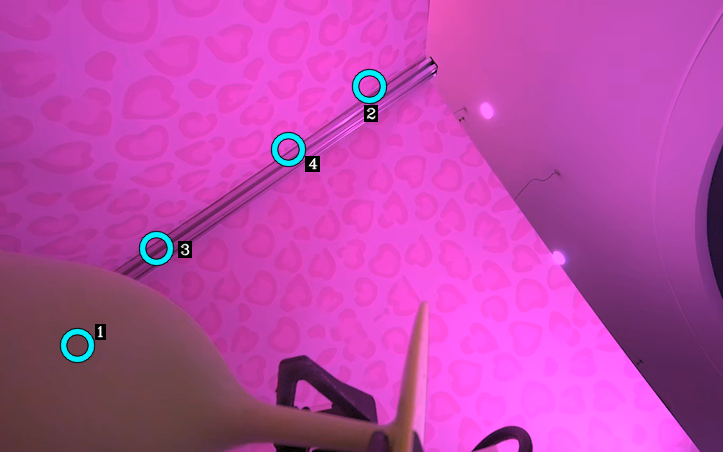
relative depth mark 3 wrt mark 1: 27.5 in
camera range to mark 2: 31.4 in
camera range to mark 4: 31.7 in
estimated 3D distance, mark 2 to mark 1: 30.4 in
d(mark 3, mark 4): 13.5 in
